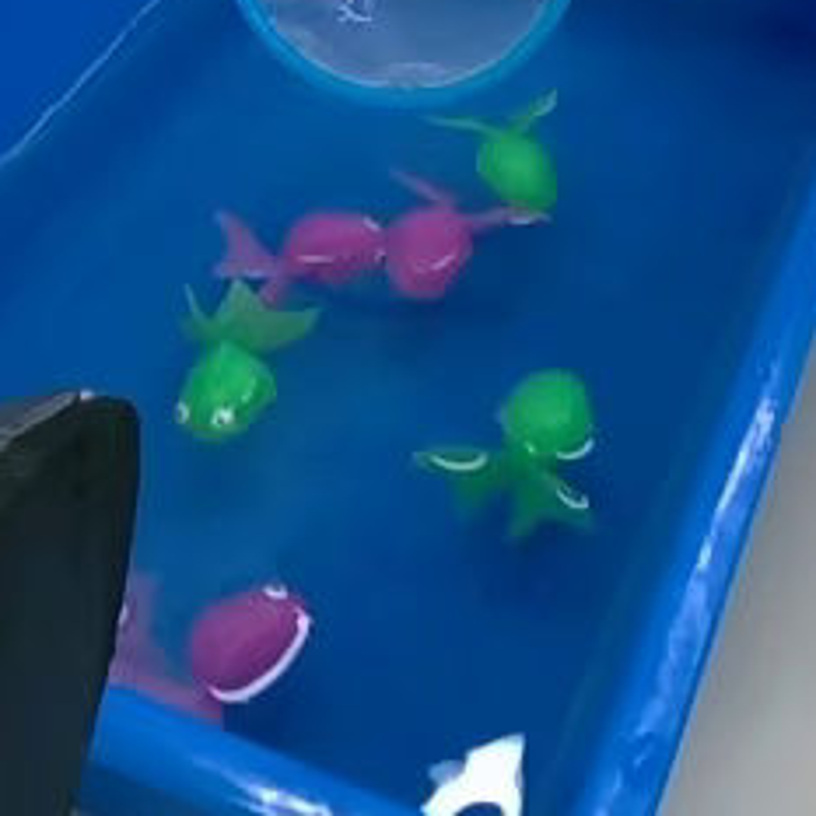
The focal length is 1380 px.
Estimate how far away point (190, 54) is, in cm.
35.2
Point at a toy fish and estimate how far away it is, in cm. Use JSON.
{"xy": [225, 386], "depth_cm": 27.1}
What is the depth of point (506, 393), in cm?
29.2
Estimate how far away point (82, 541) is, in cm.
8.9
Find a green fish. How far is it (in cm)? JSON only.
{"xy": [513, 159], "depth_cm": 32.4}
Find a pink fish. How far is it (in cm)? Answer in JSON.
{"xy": [334, 246], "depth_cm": 31.0}
